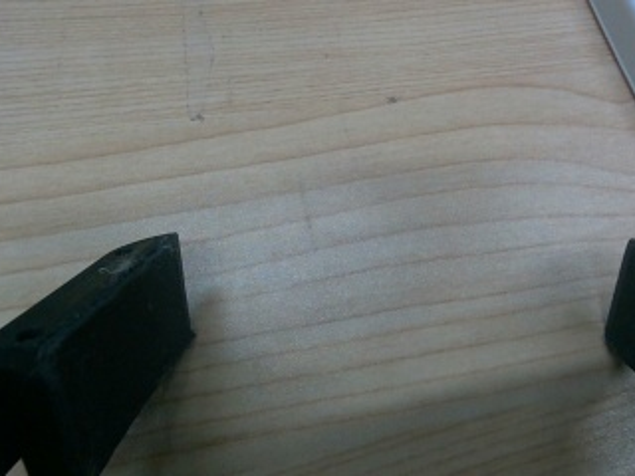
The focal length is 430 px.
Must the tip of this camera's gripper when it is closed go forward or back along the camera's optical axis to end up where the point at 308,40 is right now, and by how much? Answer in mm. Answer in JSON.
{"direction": "forward", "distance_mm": 22}

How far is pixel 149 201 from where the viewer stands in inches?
4.47

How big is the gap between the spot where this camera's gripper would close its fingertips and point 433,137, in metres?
0.037

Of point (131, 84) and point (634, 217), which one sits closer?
point (634, 217)

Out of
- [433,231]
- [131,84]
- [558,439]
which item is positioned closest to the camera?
[558,439]

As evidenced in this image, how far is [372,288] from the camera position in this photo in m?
0.099

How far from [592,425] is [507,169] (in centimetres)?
6.3

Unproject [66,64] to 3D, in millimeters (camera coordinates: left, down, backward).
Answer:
(75, -52, -136)

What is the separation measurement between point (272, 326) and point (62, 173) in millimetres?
71

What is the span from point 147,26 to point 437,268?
11.8 centimetres

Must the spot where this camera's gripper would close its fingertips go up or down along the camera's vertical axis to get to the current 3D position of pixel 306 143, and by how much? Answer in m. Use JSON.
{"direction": "up", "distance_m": 0.033}

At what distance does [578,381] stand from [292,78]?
0.354ft

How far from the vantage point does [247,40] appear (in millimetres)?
136

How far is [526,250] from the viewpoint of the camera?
10.0cm

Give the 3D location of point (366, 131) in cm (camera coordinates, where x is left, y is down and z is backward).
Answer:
(-1.4, -2.9, -11.8)

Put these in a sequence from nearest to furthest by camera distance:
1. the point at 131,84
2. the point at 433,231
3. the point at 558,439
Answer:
the point at 558,439
the point at 433,231
the point at 131,84

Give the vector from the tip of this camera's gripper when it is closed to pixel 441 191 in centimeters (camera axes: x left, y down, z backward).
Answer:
(-1.2, -2.0, 0.4)

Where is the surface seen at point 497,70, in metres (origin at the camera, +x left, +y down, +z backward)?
(-0.054, -0.050, -0.124)

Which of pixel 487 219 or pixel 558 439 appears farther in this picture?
pixel 487 219

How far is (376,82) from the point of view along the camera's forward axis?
0.410ft

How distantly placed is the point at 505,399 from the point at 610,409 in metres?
0.022

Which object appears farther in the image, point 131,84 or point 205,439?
point 131,84

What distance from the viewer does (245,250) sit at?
0.106 m

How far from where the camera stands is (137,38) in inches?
5.47

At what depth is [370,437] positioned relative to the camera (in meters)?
0.086

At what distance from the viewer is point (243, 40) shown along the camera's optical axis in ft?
0.445
